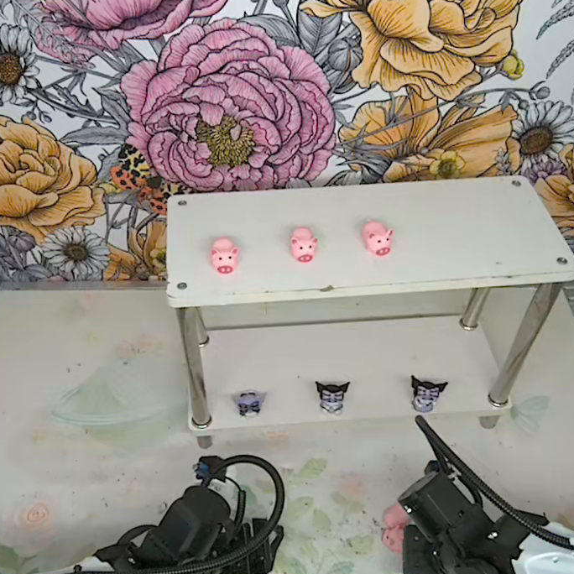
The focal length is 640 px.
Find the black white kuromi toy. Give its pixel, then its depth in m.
(331, 395), 0.937 m
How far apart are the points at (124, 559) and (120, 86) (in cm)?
68.6
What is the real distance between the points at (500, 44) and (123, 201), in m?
0.65
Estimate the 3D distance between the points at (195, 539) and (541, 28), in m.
0.84
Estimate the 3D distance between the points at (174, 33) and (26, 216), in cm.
43.5
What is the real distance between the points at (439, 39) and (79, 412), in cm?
79.0
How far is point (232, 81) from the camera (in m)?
0.96
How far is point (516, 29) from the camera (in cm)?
91.1
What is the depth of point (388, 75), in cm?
95.6
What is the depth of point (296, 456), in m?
1.00
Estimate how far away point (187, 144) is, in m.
1.03
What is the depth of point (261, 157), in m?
1.05
